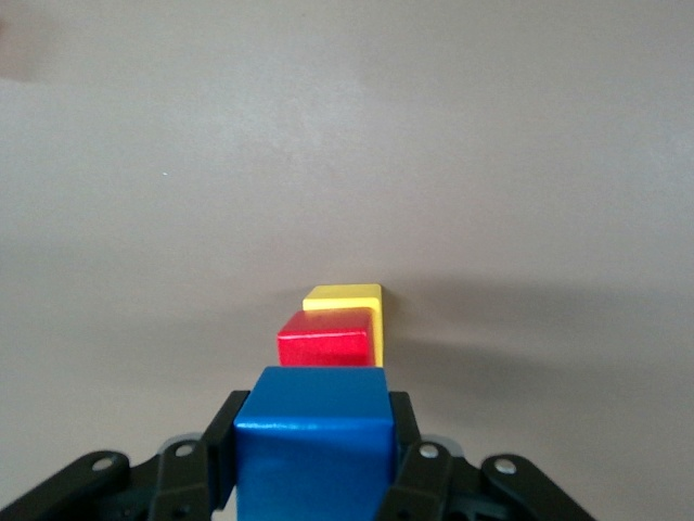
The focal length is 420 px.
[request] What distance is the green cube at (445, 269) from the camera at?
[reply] green cube not visible
[request] please estimate depth for the spot at pixel (464, 391)
[reply] 320 mm
[request] At what distance from the camera does the spot at pixel (652, 226) appear?
[reply] 290 mm
[request] How far away does the yellow block at (345, 296) sit from the point where this was shot?
[reply] 275 mm
